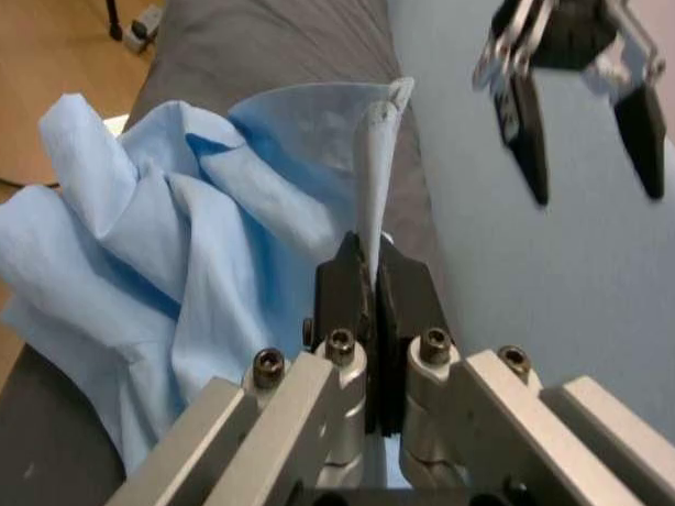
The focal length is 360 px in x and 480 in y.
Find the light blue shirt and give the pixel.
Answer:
(146, 235)

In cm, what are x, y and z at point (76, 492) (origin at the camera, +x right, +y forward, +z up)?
(-18.2, 24.1, -12.5)

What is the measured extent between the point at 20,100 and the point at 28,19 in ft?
0.742

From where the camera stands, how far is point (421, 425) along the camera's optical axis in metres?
0.091

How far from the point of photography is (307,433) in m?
0.069

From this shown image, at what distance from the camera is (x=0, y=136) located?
762 millimetres

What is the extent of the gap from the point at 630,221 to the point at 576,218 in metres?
0.074

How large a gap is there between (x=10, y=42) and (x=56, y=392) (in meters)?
0.968

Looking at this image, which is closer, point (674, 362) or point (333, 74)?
point (674, 362)

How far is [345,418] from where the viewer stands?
88 mm

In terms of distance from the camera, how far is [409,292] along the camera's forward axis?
0.108 metres

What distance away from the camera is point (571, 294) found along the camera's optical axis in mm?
580

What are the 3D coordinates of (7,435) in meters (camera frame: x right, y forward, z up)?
(-0.234, 0.244, -0.096)

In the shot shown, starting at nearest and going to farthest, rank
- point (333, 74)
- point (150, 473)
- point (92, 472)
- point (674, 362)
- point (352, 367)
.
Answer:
point (150, 473) < point (352, 367) < point (92, 472) < point (674, 362) < point (333, 74)

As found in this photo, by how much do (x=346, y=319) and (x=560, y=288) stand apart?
2.023 feet

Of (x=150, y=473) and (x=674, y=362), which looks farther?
(x=674, y=362)

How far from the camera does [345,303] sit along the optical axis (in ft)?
0.340

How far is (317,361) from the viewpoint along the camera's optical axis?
81mm
